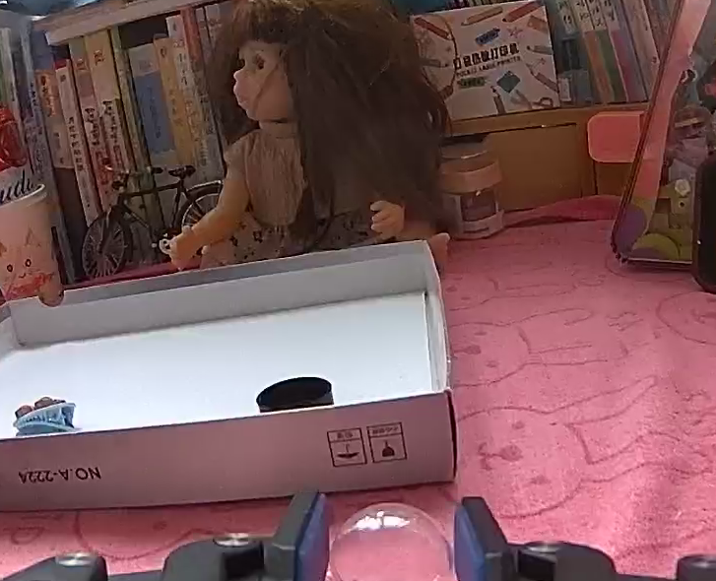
Along the camera's viewing axis, pixel (178, 370) is 39.8 cm out.
Along the camera's viewing axis, pixel (4, 406) is 38.0 cm out.
From the lens, pixel (525, 262) is about 49.8 cm away.
Pixel (229, 260) appears at a camera distance of 55.6 cm.
